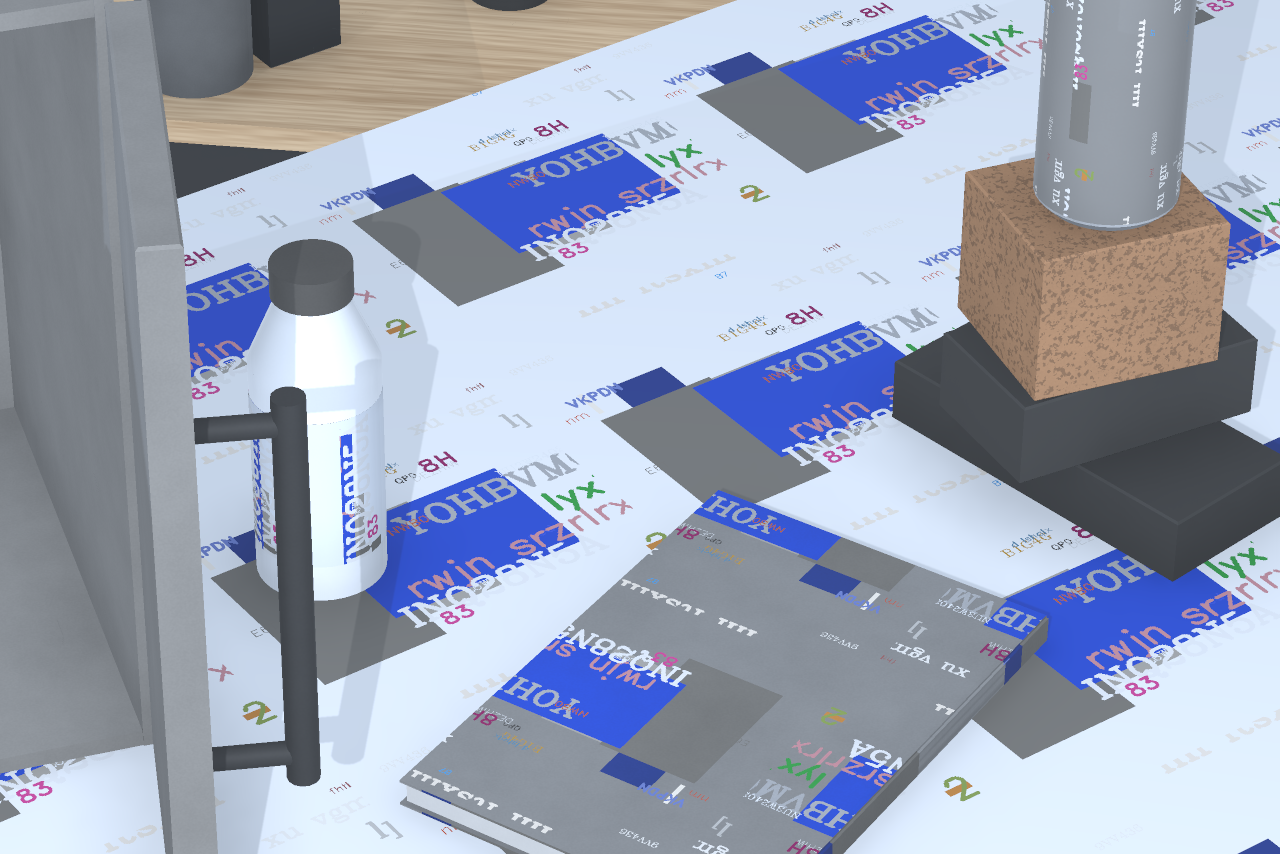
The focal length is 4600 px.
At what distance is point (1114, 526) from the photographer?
170.0cm

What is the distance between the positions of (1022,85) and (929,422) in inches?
10.72

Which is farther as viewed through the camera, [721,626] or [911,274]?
[911,274]

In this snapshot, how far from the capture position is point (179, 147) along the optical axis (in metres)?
3.18

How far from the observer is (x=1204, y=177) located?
192.0 cm

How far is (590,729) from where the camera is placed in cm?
159.7

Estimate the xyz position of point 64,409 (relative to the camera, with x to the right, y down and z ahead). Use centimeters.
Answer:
(-20.5, -0.6, 164.3)

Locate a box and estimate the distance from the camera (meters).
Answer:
[1088,286], 1.655 meters

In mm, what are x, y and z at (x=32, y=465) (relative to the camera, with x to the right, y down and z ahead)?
(-228, 14, 1732)

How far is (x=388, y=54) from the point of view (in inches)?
110.90

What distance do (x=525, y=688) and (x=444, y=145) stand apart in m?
0.39

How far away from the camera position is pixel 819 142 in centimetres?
194.1

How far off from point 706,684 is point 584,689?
43 millimetres

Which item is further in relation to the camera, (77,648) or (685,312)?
(685,312)

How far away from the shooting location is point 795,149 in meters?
1.94

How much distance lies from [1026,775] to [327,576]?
0.27 m

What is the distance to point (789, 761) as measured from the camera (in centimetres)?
158.4

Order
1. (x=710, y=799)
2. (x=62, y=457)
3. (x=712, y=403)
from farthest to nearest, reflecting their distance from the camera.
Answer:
1. (x=712, y=403)
2. (x=62, y=457)
3. (x=710, y=799)
